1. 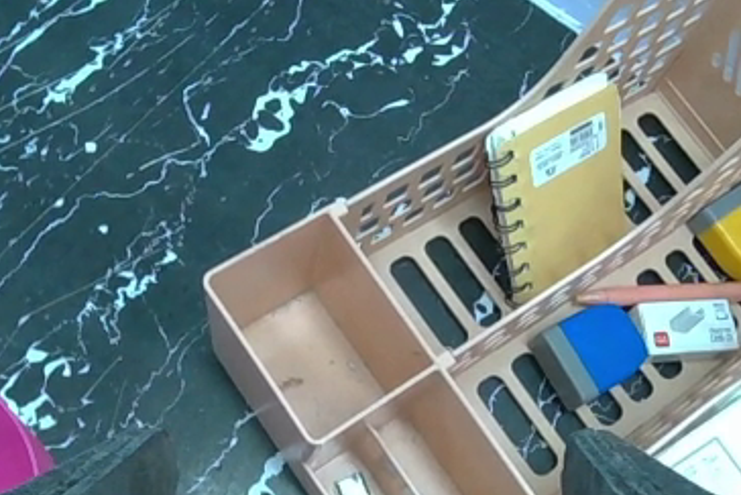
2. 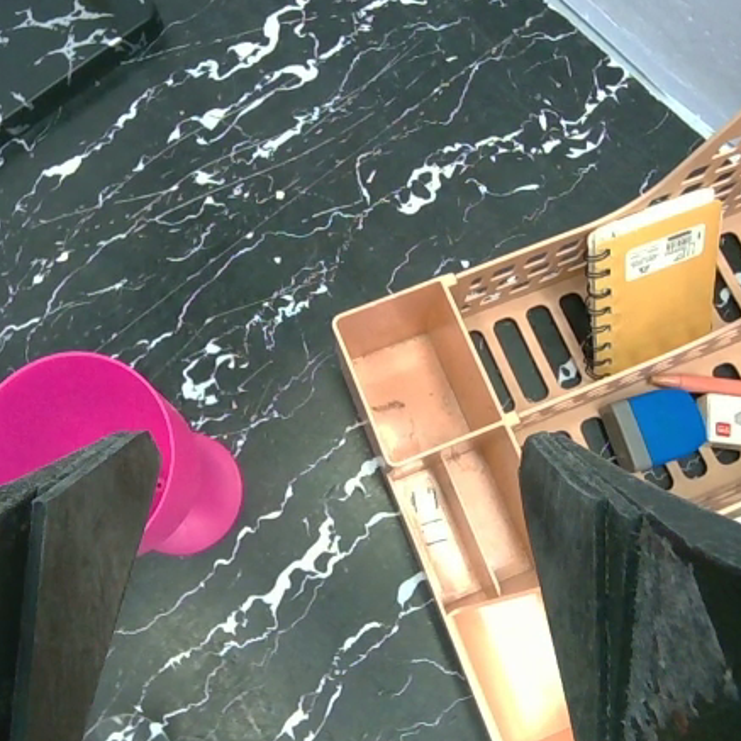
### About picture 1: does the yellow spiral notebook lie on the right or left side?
right

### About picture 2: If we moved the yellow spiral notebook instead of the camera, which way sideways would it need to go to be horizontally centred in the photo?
left

